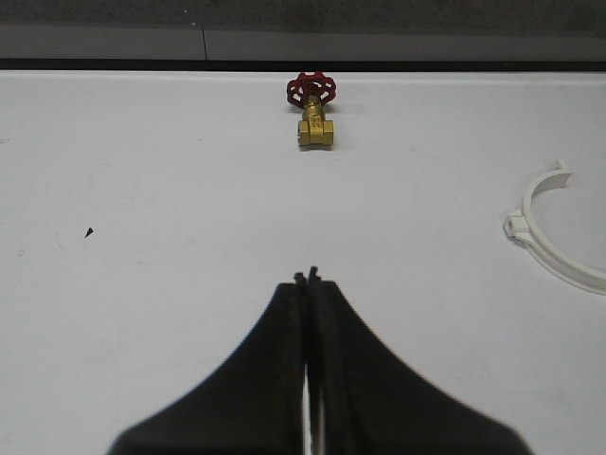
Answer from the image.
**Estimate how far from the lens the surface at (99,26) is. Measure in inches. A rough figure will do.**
The camera is 19 in from the surface at (99,26).

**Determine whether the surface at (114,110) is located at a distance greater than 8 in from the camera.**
Yep.

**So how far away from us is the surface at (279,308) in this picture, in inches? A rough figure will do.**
About 4 in from the camera.

